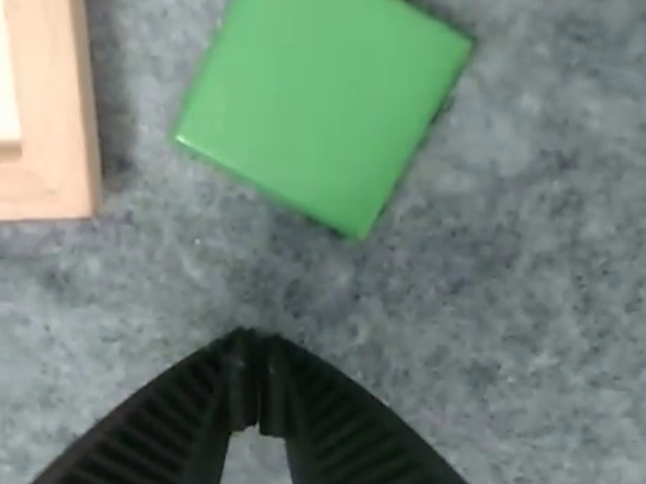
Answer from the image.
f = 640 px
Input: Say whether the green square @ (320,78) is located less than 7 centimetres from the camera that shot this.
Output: No.
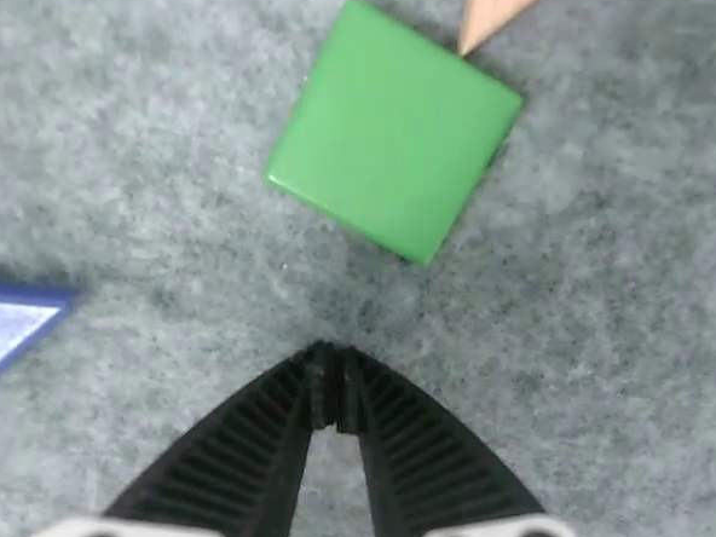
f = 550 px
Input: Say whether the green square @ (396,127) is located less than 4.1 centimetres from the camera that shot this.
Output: No.
